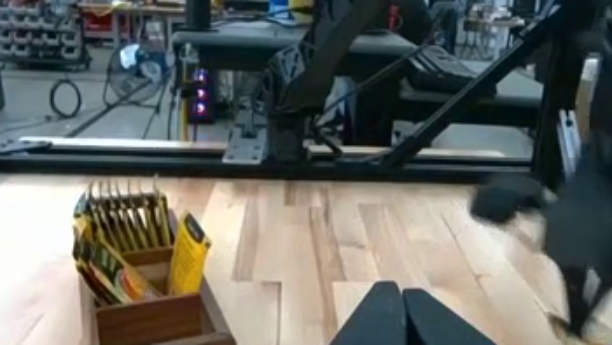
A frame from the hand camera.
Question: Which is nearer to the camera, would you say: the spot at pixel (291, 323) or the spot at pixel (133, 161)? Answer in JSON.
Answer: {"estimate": "spot at pixel (291, 323)"}

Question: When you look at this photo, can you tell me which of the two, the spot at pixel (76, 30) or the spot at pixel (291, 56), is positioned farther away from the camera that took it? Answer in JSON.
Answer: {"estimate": "spot at pixel (76, 30)"}

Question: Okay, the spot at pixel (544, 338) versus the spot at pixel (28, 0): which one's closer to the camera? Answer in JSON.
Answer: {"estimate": "spot at pixel (544, 338)"}

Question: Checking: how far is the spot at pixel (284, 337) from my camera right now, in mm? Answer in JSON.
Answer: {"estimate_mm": 476}

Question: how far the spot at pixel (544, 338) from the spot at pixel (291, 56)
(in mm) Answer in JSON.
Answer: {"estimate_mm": 478}

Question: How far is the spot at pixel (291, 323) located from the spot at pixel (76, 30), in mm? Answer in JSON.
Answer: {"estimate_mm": 4618}

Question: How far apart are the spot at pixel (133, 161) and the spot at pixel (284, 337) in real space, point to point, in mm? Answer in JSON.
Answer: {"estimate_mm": 487}

